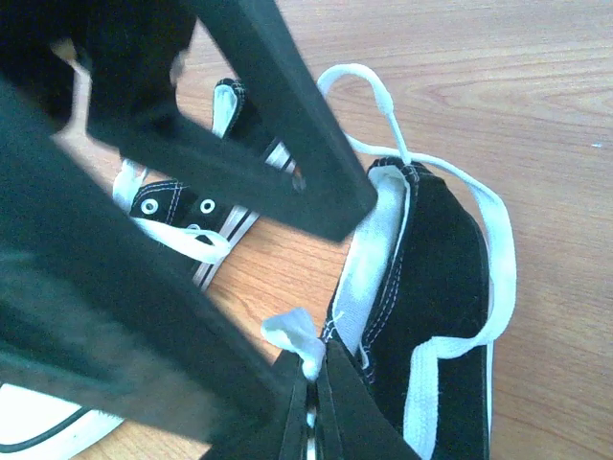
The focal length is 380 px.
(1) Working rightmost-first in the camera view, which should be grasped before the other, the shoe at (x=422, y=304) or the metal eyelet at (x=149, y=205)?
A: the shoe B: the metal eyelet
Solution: A
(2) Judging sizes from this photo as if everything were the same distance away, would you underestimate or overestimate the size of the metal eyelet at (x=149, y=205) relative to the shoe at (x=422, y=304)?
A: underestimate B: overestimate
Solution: A
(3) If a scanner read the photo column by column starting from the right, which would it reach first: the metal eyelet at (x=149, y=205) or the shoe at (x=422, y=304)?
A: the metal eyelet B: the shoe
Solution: B
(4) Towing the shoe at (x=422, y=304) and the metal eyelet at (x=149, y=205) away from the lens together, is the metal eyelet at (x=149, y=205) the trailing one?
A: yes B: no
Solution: B
